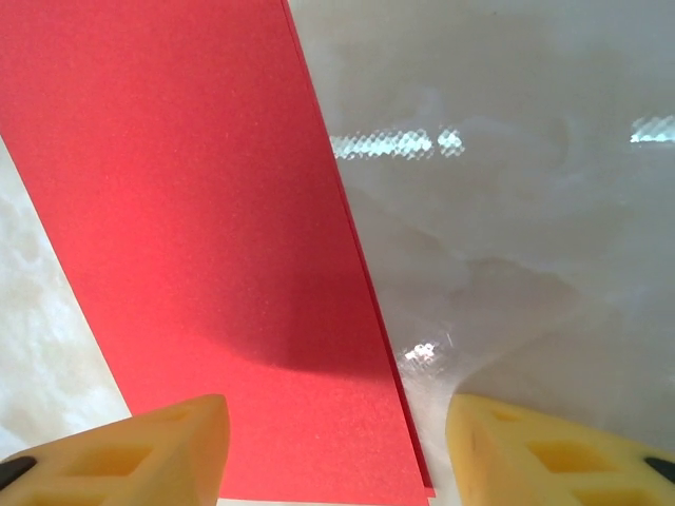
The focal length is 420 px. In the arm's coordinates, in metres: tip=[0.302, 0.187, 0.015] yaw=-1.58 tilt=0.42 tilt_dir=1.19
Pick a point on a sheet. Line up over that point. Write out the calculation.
Sheet: pixel (200, 211)
Spot straight below the gripper: (350, 398)
Offset right in the image ≈ -0.037 m
Offset up in the image ≈ 0.043 m
Image right, in the arm's axes = (cos(yaw), sin(yaw)) = (cos(-1.58), sin(-1.58)) = (-0.009, -1.000)
Image up, in the arm's axes = (-sin(yaw), cos(yaw)) = (1.000, -0.009)
Move = offset right × image right + offset up × image up = -0.037 × (-0.009, -1.000) + 0.043 × (1.000, -0.009) = (0.043, 0.037) m
Goal = tip + move = (0.302, 0.187) + (0.043, 0.037) = (0.345, 0.224) m
Length of the move = √(0.043² + 0.037²) = 0.057 m
Lined up to begin with (within 0.02 m)? 0.057 ≥ 0.02, so no
